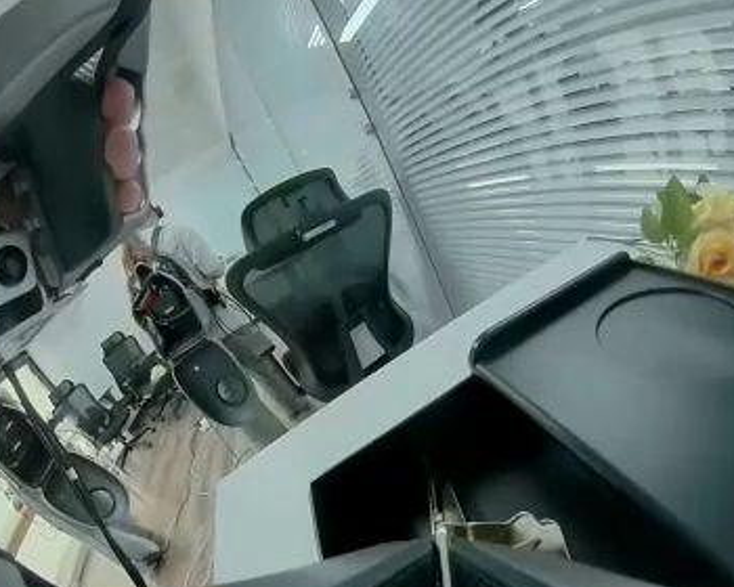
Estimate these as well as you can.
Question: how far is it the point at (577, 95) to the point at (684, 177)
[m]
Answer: About 0.180 meters apart.

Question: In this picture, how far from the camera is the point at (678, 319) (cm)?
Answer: Around 11.1 centimeters.

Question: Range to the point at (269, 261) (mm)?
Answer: The depth is 845 millimeters.

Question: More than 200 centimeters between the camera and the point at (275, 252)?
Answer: No

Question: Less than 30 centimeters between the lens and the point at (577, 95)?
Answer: No

